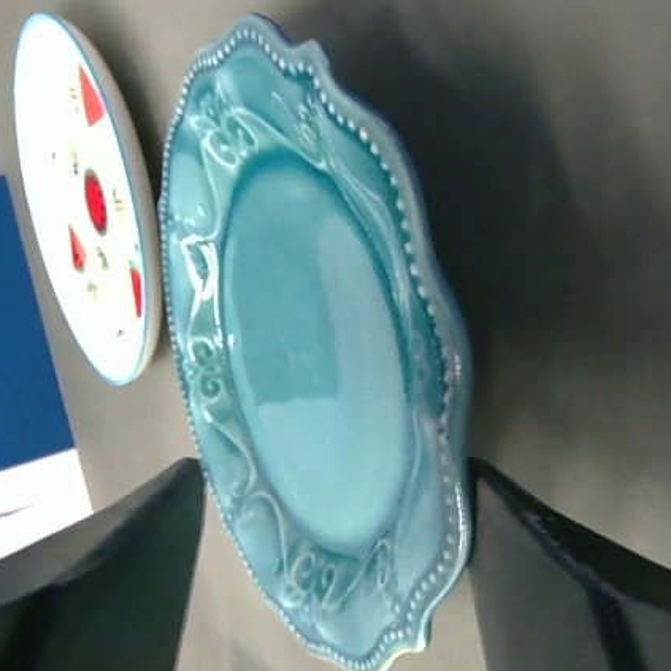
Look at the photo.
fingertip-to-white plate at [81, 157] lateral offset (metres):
left 0.152
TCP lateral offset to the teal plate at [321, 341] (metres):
left 0.005
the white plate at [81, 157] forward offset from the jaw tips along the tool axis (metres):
0.257
